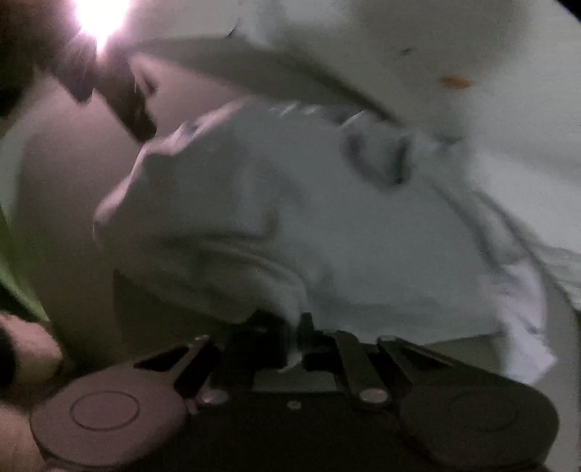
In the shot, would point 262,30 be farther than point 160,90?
Yes

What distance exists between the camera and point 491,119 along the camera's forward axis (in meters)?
0.42

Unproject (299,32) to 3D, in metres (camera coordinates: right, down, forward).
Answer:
(0.007, -0.618, 0.577)

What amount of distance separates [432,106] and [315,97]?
30.7 centimetres

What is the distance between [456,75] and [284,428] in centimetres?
66.7

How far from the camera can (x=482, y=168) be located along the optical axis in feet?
1.58

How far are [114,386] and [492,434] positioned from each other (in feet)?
0.28

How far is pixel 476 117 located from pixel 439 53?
0.544 feet

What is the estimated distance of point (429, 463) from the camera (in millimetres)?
32

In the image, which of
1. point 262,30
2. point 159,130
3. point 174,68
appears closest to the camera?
point 159,130

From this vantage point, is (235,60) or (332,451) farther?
(235,60)

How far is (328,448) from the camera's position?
0.04 metres

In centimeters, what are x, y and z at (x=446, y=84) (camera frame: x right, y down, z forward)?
(33.4, -37.2, 45.1)

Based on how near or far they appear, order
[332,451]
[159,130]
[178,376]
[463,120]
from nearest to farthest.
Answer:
1. [332,451]
2. [178,376]
3. [159,130]
4. [463,120]

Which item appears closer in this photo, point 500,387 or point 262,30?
point 500,387

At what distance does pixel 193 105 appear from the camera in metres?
0.29

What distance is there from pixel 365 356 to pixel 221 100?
1.178 feet

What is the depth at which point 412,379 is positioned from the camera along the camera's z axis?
6.2 cm

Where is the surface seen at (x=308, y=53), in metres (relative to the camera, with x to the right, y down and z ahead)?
(0.031, -0.542, 0.597)

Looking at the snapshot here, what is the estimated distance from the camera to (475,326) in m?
0.23

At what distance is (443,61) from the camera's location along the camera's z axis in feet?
1.39

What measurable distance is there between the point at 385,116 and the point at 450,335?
44.1 centimetres

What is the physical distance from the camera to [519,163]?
16.82 inches
